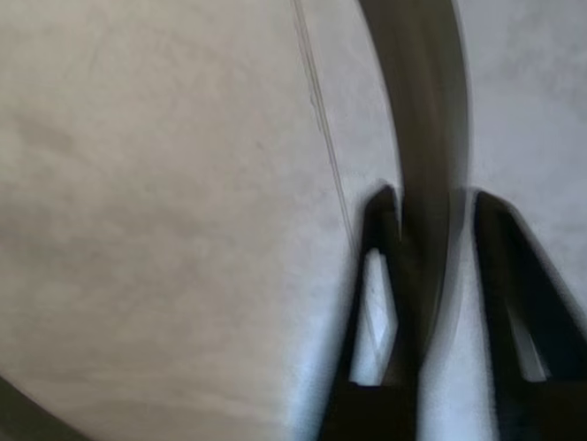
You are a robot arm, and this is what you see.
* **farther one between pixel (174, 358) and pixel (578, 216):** pixel (174, 358)
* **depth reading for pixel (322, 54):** 244 mm
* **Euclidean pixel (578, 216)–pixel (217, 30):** 225 mm
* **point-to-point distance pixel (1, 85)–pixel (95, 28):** 47 mm
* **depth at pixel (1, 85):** 251 mm
